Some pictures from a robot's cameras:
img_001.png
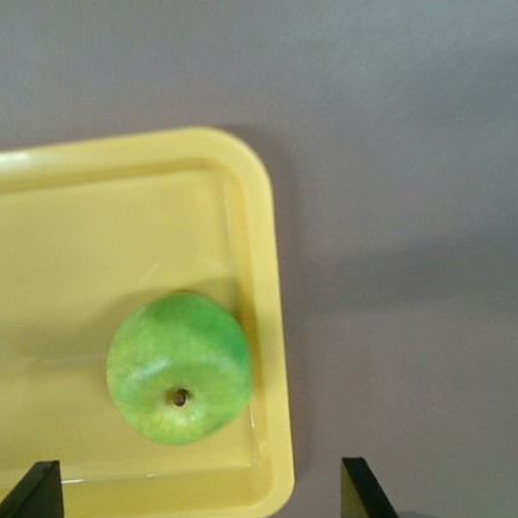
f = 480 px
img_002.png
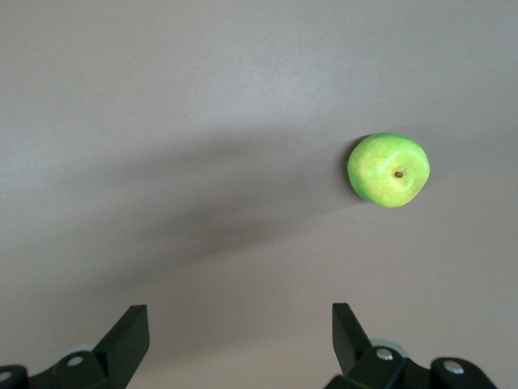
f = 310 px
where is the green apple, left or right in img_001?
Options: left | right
left

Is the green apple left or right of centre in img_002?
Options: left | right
right

